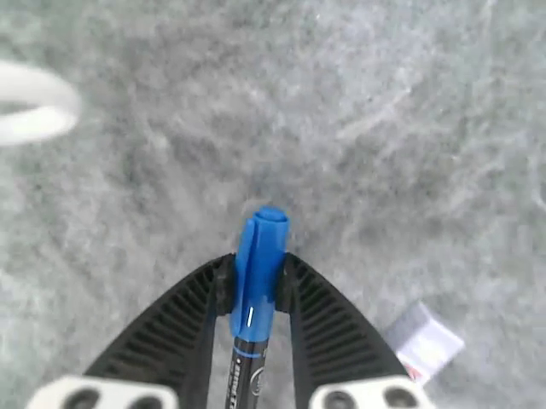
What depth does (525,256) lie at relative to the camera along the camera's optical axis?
14.0 centimetres

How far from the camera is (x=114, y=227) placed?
0.476ft

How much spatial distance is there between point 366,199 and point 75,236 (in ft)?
0.362

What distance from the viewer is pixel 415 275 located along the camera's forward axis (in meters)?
0.144

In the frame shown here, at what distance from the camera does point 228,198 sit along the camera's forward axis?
0.139 meters

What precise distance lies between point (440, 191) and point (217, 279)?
0.267 ft

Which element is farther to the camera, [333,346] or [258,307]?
[258,307]

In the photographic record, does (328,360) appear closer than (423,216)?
Yes

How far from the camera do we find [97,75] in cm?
12.9

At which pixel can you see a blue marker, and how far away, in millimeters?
(260, 248), 121 millimeters

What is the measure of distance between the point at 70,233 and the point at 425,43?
0.466 feet

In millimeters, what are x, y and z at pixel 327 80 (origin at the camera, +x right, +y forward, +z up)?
(15, 126, 41)

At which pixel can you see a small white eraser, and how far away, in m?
[422, 340], 0.137 m

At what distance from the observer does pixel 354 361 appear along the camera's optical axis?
86 mm

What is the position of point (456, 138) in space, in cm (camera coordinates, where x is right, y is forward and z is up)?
(5.9, 12.9, 2.2)

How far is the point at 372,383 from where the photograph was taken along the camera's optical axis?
0.077 metres

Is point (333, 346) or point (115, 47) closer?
point (333, 346)

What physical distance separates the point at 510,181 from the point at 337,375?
0.094 metres

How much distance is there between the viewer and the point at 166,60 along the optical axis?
12.7cm
